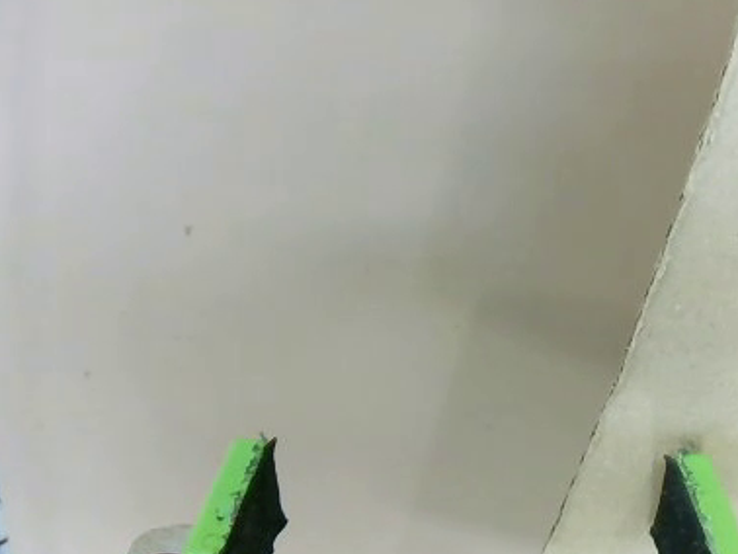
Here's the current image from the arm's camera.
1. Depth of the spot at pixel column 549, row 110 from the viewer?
0.242 meters.
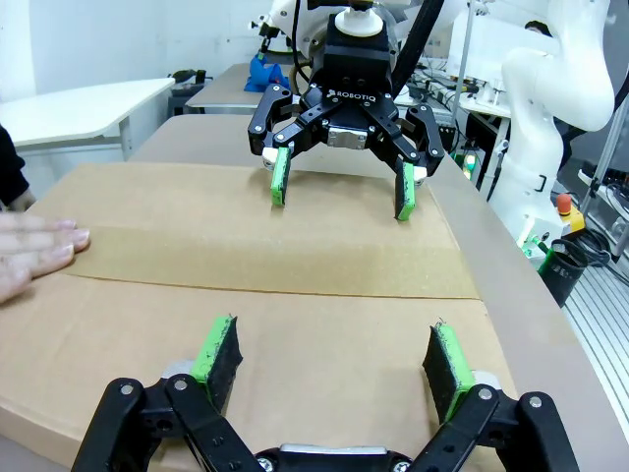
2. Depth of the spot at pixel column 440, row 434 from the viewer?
0.076 meters.
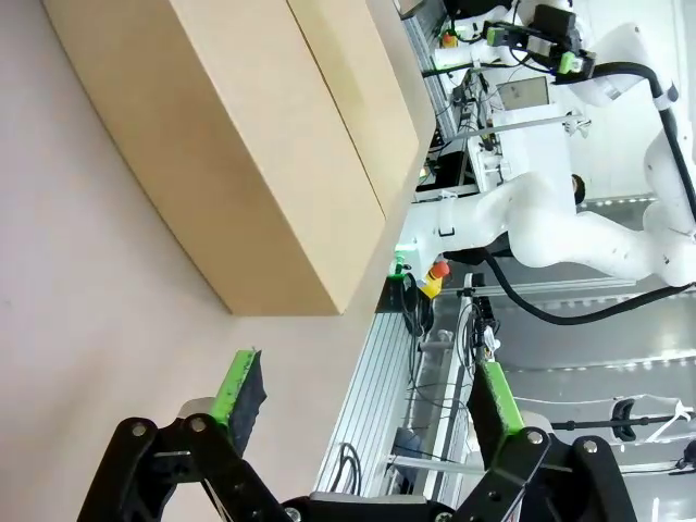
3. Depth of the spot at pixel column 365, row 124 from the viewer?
0.302 meters.
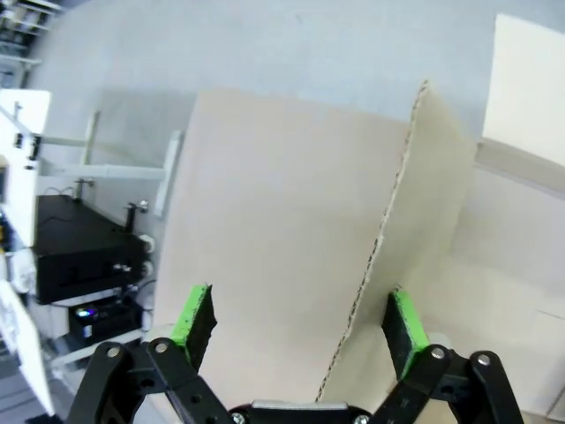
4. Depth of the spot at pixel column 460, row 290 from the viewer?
0.287 meters.
